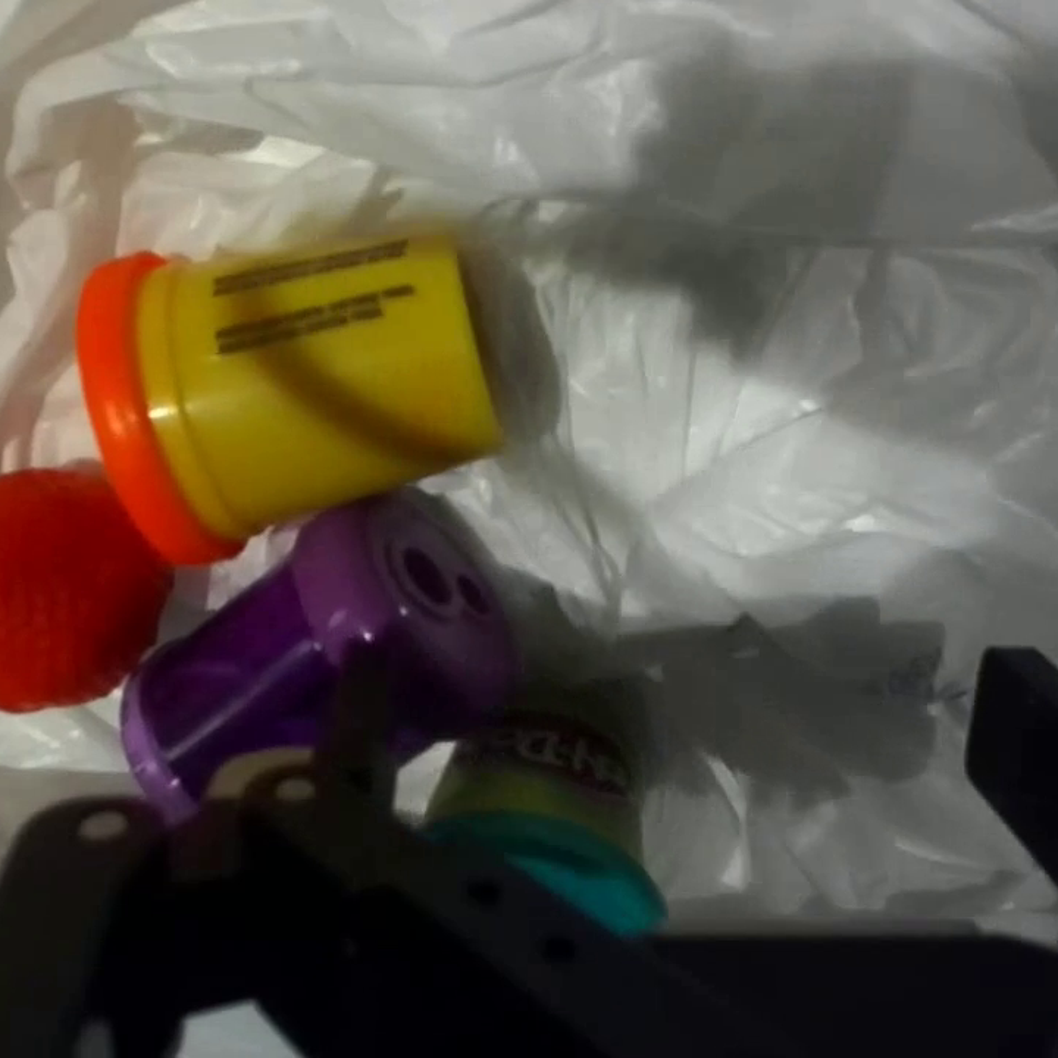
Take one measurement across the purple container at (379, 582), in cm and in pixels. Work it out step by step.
True span ≈ 6.8 cm
Edges: (123, 716), (493, 592)
Apparent span = √((493 - 123)² + (716 - 592)²) = 390 px
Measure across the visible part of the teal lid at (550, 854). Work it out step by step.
True span ≈ 3.4 cm
Edges: (472, 814), (664, 913)
Apparent span = √((664 - 472)² + (913 - 814)²) = 216 px
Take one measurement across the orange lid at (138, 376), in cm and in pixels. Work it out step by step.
True span ≈ 4.7 cm
Edges: (108, 262), (188, 565)
Apparent span = √((188 - 108)² + (565 - 262)²) = 313 px
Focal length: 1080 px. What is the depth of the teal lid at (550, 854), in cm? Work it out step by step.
Distance from the camera = focal length × true span / apparent span = 1080 × 3.4 / 216 = 17.0 cm
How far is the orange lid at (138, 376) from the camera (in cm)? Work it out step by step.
Distance from the camera = focal length × true span / apparent span = 1080 × 4.7 / 313 = 16.2 cm
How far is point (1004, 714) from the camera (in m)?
0.15
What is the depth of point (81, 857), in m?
0.10
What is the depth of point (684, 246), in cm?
17.2
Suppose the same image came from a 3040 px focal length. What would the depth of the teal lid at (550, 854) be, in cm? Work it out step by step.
Distance from the camera = focal length × true span / apparent span = 3040 × 3.4 / 216 = 47.9 cm
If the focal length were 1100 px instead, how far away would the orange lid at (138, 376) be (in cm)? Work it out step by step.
Distance from the camera = focal length × true span / apparent span = 1100 × 4.7 / 313 = 16.5 cm
